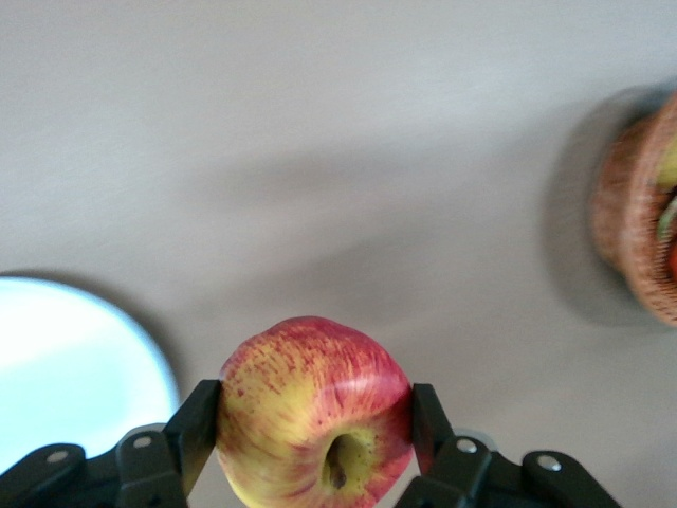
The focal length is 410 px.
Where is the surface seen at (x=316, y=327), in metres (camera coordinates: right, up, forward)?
(-0.008, -0.022, 0.133)

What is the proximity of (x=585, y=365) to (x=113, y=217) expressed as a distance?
1.538ft

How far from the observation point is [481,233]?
370mm

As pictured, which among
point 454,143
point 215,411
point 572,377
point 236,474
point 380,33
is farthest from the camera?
point 572,377

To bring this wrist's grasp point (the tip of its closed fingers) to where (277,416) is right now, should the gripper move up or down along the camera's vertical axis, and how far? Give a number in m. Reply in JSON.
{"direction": "up", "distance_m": 0.017}

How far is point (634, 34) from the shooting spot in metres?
0.381

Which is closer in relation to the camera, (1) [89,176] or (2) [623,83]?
(1) [89,176]

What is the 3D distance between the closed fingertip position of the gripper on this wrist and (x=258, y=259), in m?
0.172

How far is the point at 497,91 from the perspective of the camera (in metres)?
0.351

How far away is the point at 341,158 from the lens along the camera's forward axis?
32.1 cm

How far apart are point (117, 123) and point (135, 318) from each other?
136 millimetres

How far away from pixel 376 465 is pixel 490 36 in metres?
0.346

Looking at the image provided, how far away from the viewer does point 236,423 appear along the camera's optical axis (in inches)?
4.73

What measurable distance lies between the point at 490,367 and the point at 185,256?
0.298 metres

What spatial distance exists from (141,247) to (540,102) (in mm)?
354

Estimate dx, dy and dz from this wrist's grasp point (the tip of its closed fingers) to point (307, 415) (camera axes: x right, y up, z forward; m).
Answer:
(0.000, 0.017, -0.046)

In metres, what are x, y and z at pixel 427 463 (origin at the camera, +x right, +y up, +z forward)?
(0.027, -0.064, 0.127)

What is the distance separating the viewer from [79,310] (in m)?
0.270

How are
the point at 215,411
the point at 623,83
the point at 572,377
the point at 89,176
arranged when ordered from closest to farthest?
1. the point at 215,411
2. the point at 89,176
3. the point at 623,83
4. the point at 572,377

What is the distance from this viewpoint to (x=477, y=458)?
4.15 inches

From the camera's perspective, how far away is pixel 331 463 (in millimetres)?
135

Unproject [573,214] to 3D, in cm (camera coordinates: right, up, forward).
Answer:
(22.6, 4.3, 39.7)

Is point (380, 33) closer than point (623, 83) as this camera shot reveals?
Yes

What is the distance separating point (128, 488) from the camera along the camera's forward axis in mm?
86

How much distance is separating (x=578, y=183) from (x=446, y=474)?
379mm

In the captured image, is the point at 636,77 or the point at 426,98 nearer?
the point at 426,98

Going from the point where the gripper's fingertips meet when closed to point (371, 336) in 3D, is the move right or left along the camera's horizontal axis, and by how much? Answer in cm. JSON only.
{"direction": "right", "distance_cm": 3.6}
